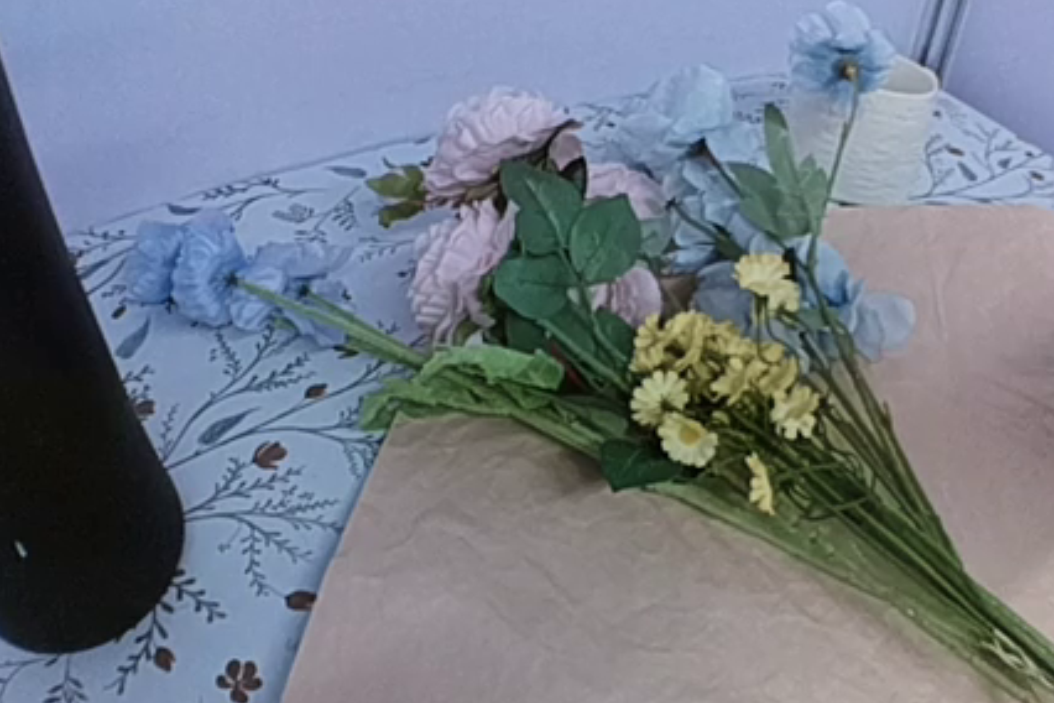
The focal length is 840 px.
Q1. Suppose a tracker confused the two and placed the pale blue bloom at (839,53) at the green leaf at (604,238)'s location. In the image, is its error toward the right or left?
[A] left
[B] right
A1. A

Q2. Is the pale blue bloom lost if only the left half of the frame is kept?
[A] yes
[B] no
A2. A

